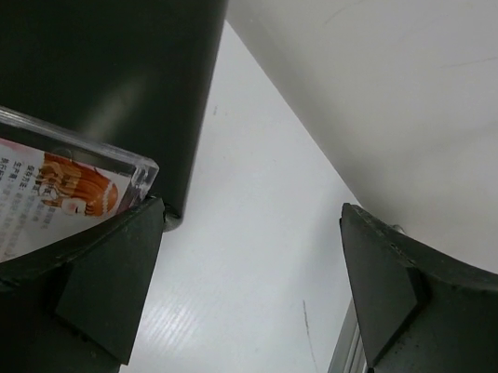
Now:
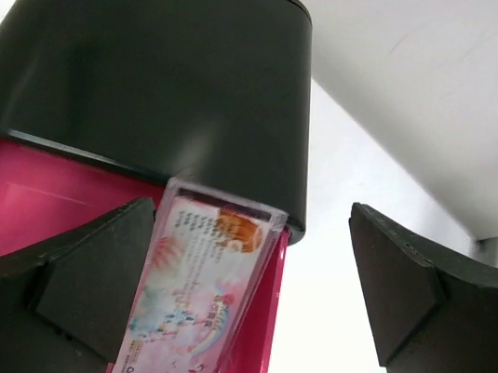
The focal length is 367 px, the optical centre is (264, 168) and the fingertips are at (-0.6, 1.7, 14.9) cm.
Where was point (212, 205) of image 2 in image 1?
[32, 146]
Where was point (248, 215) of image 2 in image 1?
[94, 164]
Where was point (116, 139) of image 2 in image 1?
out of view
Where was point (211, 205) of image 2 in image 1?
[31, 146]
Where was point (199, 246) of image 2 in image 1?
[13, 203]
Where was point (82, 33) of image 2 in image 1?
out of view
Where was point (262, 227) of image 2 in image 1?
[118, 182]
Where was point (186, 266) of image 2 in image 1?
out of view
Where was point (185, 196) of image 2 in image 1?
out of view
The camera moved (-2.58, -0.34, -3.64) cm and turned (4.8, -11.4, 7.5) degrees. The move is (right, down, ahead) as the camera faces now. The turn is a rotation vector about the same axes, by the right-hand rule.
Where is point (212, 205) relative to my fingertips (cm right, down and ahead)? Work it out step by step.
In image 1: (32, 146)
Lens distortion: small
Without the rotation = (32, 146) rotated by (-4.8, 11.4, -7.5) degrees = (125, 201)
Disparity in x = 125 - 212 = -87 px
Pixels from centre = 125 - 264 = -139 px
Depth = (focal length · move right - pixels from centre · move ahead) / disparity = (367 · (-2.58) - (-139) · (-3.64)) / (-87) = (-946.86 - 505.96) / (-87) = -1452.82 / (-87) = 16.7 cm
Right of the camera = (x - centre x) · depth / focal length = (212 - 264) · 16.7 / 367 = -2.4 cm
Down from the camera = (y - centre y) · depth / focal length = (205 - 168) · 16.7 / 367 = 1.7 cm
From the fingertips = (right, down, depth) - fingertips = (-2.4, 1.7, 16.7) - (-0.6, 1.7, 14.9) = (-1.8, 0.0, 1.8) cm
If I closed now, would that point be between the fingertips? maybe
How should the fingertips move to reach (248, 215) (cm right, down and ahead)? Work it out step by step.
In image 1: (94, 164)
Lens distortion: small
Without the rotation = (94, 164) rotated by (-4.8, 11.4, -7.5) degrees = (178, 210)
Disparity in x = 178 - 248 = -70 px
Pixels from centre = 178 - 264 = -86 px
Depth = (focal length · move right - pixels from centre · move ahead) / disparity = (367 · (-2.58) - (-86) · (-3.64)) / (-70) = (-946.86 - 313.04) / (-70) = -1259.9 / (-70) = 18.0 cm
Right of the camera = (x - centre x) · depth / focal length = (248 - 264) · 18.0 / 367 = -0.8 cm
Down from the camera = (y - centre y) · depth / focal length = (215 - 168) · 18.0 / 367 = 2.3 cm
From the fingertips = (right, down, depth) - fingertips = (-0.8, 2.3, 18.0) - (-0.6, 1.7, 14.9) = (-0.2, 0.6, 3.1) cm
If I closed now, would that point be between the fingertips? no
